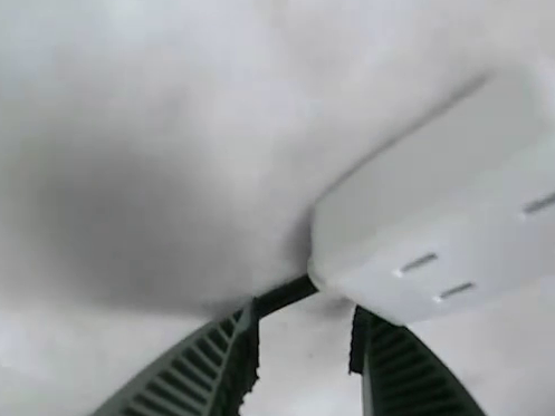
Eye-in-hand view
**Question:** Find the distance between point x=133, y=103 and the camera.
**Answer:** 2.8 inches

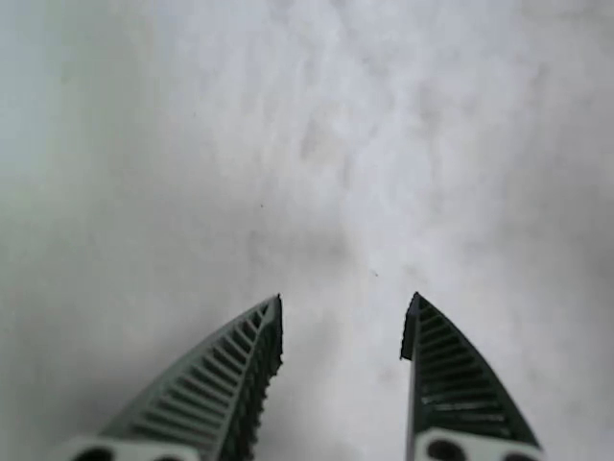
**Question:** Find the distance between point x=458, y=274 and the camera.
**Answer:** 5.3 inches

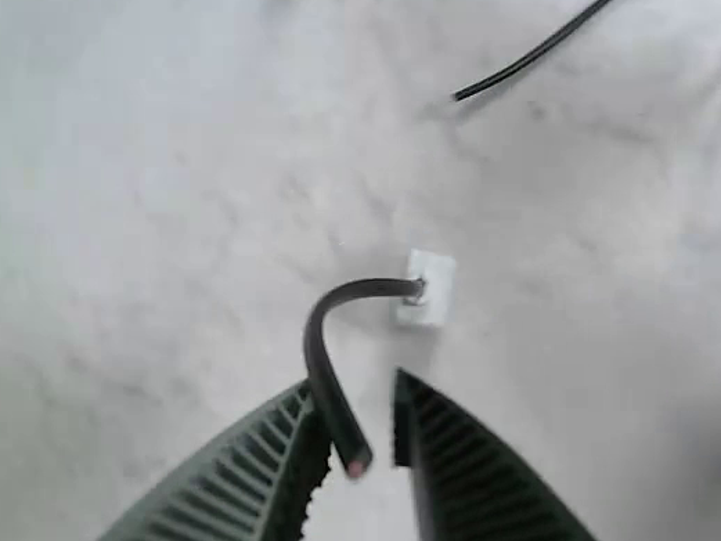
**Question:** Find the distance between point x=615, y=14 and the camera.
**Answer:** 9.4 inches

